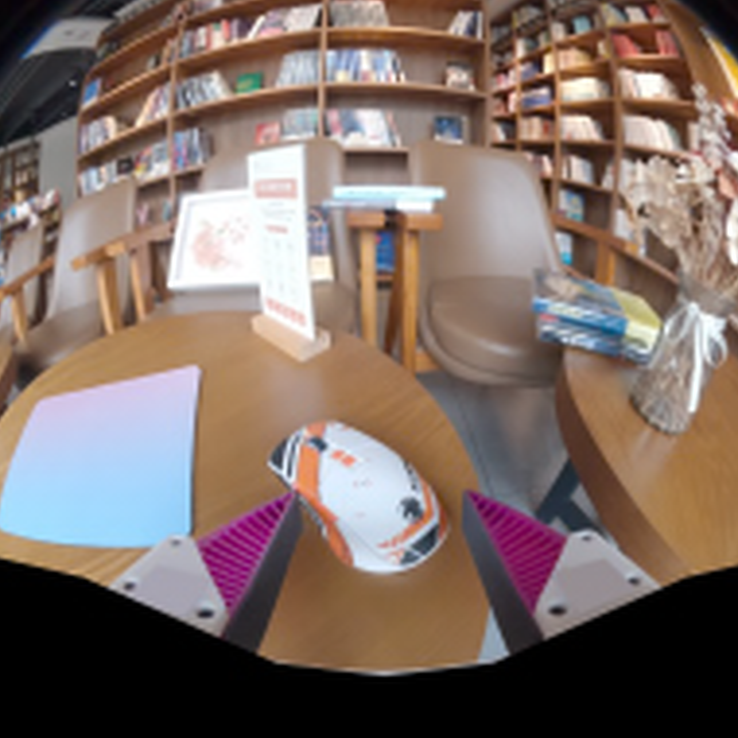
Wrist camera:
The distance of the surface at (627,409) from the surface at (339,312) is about 54 centimetres.
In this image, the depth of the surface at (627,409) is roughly 27 centimetres.
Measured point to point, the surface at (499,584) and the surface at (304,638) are 11 centimetres apart.
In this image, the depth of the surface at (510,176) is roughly 84 centimetres.
